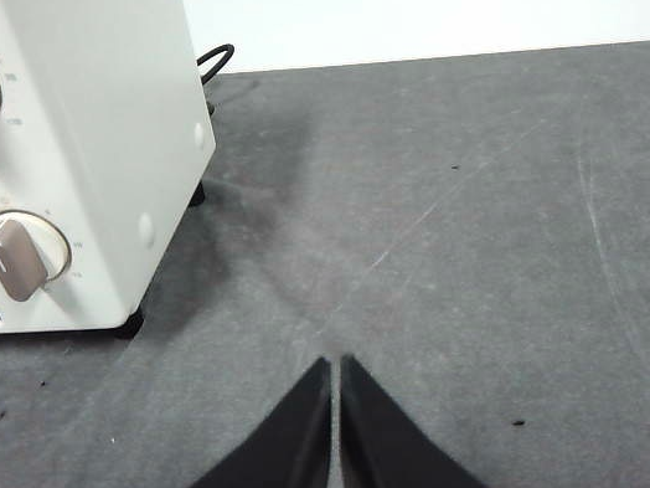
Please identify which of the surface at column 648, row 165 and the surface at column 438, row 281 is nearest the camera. the surface at column 438, row 281
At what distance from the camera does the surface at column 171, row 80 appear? ~349 millimetres
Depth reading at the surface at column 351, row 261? ~351 millimetres
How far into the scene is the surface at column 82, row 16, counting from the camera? ~244 millimetres
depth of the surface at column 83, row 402 ~276 millimetres
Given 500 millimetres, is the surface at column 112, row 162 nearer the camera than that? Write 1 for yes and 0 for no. 1
